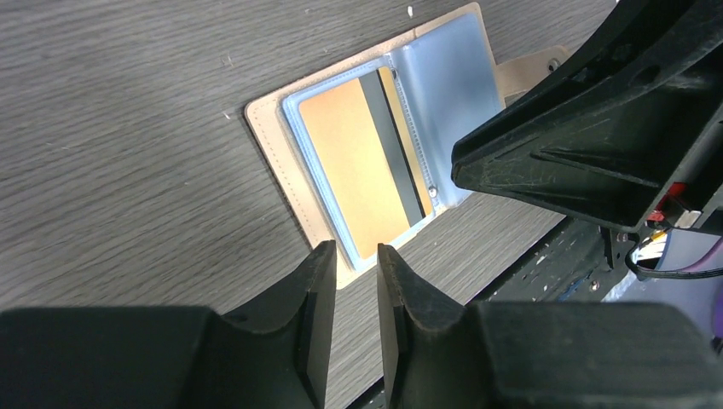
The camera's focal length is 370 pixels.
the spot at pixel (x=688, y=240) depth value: 18.1 inches
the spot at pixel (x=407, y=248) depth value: 8.7 inches
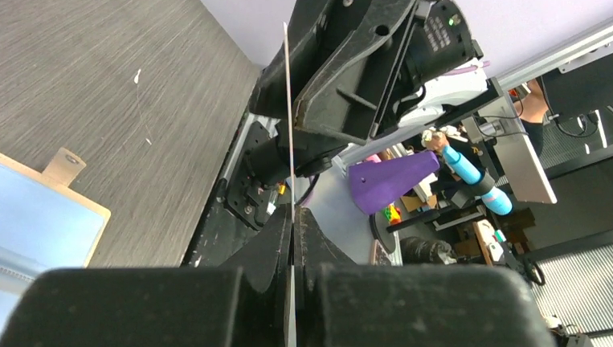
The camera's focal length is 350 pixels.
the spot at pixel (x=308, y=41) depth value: 7.4 inches
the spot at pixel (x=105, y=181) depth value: 12.6 inches
